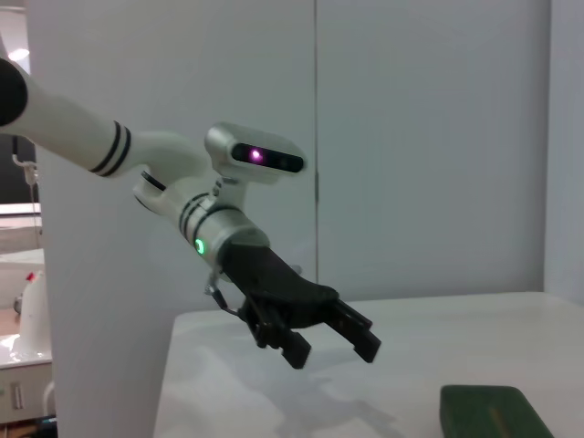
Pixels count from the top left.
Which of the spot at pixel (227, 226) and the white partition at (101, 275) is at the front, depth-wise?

The spot at pixel (227, 226).

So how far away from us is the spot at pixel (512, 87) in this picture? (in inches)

35.0 inches.

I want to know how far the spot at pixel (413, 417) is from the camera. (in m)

0.496 meters.

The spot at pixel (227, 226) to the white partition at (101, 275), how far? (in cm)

32.9 centimeters.

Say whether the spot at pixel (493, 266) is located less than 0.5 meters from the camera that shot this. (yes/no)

No.

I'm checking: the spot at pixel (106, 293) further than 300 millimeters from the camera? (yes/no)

Yes.

